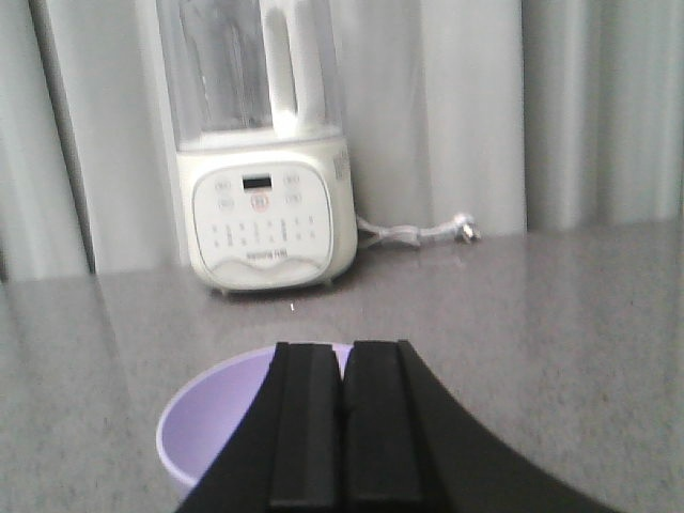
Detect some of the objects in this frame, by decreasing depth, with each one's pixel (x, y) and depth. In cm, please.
1. white curtain: [517, 115]; 72.8 cm
2. white blender: [263, 164]; 55.4 cm
3. purple bowl: [196, 424]; 30.1 cm

